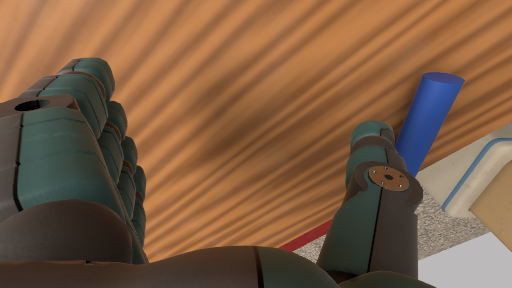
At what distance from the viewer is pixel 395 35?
203 millimetres

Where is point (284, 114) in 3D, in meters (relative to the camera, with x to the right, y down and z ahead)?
(0.030, -0.031, 0.243)

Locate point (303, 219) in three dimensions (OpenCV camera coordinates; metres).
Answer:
(0.071, 0.113, 0.345)

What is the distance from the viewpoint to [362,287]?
0.162 ft

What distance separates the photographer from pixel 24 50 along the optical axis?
0.648 feet

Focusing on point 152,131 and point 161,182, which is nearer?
point 152,131

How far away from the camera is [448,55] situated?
0.704ft

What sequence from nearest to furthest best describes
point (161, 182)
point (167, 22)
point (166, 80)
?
point (167, 22) < point (166, 80) < point (161, 182)

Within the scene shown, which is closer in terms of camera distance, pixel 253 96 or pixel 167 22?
pixel 167 22

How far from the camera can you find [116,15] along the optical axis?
186 mm

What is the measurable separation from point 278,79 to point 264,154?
0.091 metres

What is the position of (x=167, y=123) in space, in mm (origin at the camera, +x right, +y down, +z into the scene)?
(-93, -22, 243)

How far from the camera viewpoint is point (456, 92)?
0.203m

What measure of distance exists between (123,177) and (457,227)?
100.66 inches

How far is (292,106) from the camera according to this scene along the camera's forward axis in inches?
9.37

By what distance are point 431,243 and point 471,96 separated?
239.2cm

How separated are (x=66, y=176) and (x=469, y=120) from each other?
348 mm

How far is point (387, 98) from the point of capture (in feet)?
0.778

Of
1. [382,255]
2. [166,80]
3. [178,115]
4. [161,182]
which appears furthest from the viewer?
[161,182]

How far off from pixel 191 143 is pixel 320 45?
165 mm

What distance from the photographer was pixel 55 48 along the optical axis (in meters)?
0.198

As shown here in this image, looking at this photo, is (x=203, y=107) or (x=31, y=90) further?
(x=203, y=107)

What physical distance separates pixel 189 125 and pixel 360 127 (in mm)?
166
